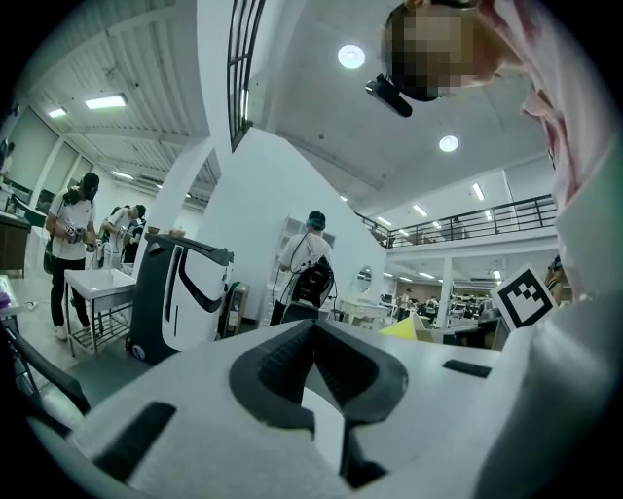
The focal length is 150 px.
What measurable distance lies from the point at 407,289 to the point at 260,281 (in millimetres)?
7243

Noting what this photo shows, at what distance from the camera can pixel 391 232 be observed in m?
6.335

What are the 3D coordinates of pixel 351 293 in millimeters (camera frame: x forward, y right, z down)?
(2879, 825, 931)

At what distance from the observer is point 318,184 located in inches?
112.36

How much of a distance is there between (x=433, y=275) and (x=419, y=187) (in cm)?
408.9

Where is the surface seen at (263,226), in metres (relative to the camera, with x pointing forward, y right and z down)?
(2.358, -0.800, -0.362)

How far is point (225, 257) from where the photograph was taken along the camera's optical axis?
1.133m

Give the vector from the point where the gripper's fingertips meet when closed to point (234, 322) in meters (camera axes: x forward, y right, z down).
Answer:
(1.391, -0.914, 0.811)

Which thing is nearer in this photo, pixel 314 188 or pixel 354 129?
pixel 314 188

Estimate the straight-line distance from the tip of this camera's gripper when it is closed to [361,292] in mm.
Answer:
3196

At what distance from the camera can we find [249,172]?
93.06 inches

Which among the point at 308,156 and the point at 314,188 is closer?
the point at 314,188

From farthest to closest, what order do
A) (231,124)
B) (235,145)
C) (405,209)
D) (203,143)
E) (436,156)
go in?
1. (405,209)
2. (436,156)
3. (235,145)
4. (231,124)
5. (203,143)

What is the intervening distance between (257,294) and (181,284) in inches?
59.29

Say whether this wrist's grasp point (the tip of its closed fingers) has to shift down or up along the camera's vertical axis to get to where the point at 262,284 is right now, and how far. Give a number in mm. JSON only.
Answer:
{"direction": "down", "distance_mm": 522}

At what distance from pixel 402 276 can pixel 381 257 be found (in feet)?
15.650

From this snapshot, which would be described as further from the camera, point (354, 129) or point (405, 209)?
point (405, 209)

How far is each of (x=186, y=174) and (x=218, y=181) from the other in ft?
3.384

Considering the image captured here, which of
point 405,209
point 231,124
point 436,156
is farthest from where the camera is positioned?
point 405,209

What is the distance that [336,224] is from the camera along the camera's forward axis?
2882 millimetres

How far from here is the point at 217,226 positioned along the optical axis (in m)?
2.095

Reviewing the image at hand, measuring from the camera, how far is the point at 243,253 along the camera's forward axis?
220.4cm

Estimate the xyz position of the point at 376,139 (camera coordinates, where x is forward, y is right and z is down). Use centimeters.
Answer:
(410.9, 220.6, -370.9)

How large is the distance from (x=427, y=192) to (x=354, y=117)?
404.4 cm

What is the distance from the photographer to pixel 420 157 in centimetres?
400.9

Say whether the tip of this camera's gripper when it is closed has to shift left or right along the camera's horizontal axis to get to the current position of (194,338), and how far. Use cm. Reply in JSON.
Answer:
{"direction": "left", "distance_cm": 85.8}

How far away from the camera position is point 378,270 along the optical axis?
323.6 centimetres
